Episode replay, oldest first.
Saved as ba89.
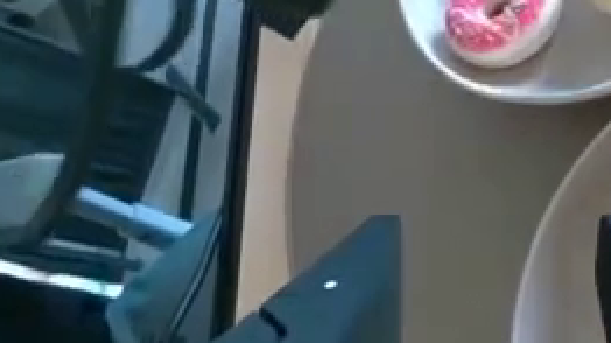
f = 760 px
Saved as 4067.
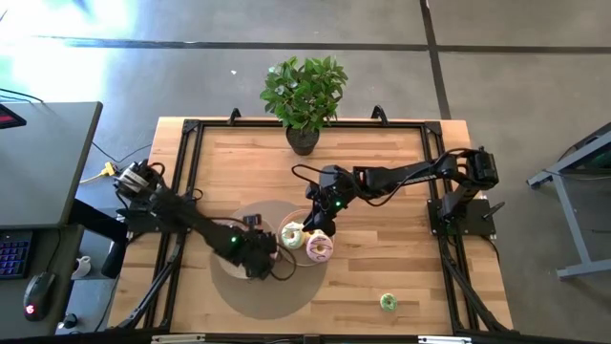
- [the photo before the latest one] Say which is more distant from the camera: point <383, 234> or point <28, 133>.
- Point <28, 133>
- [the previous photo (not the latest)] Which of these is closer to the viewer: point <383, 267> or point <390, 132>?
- Point <383, 267>
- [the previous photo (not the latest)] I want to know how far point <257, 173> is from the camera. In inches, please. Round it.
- 18 in
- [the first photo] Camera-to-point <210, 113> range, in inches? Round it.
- 88 in
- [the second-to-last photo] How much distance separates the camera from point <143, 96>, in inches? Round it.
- 93 in
